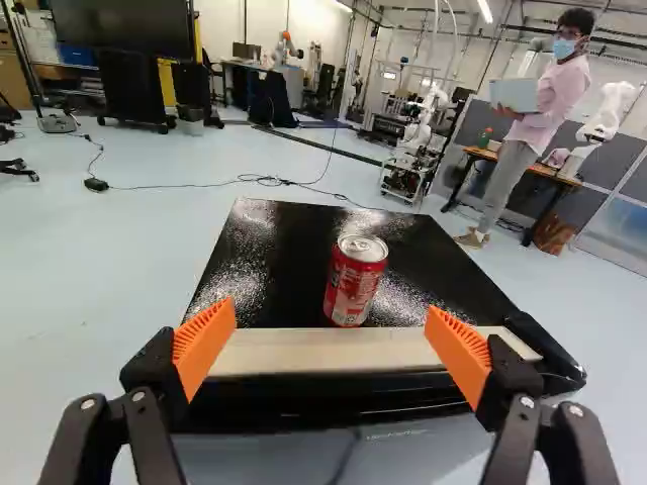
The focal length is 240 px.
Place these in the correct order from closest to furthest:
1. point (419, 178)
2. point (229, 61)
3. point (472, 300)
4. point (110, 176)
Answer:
point (472, 300), point (110, 176), point (419, 178), point (229, 61)

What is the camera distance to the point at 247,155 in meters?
3.31

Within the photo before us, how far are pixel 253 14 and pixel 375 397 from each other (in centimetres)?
798.5

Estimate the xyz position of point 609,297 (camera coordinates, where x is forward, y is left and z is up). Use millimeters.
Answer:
(1996, -2376, -373)

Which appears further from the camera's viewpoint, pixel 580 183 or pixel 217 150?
pixel 217 150

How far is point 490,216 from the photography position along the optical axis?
2.20 metres

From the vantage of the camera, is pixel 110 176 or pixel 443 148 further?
pixel 443 148

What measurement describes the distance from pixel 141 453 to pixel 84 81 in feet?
19.56

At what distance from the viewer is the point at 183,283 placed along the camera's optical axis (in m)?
1.31

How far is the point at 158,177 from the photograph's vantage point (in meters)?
2.30

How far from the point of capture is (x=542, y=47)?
2.29 metres

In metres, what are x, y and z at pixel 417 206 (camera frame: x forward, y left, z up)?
(2.864, -1.004, 0.560)

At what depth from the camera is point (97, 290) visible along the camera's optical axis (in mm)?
1170

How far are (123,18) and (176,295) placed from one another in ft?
11.32

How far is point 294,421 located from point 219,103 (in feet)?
25.35

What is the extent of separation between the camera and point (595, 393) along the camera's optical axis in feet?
3.93

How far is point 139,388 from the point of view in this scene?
0.10 meters

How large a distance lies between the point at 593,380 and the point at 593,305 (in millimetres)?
915

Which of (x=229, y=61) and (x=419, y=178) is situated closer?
(x=419, y=178)

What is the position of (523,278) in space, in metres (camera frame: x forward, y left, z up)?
(1.991, -1.588, -0.204)

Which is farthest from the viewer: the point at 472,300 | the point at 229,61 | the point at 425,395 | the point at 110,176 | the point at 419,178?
the point at 229,61

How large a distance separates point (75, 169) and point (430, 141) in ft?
11.55

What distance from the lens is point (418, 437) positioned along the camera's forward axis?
11.41 inches
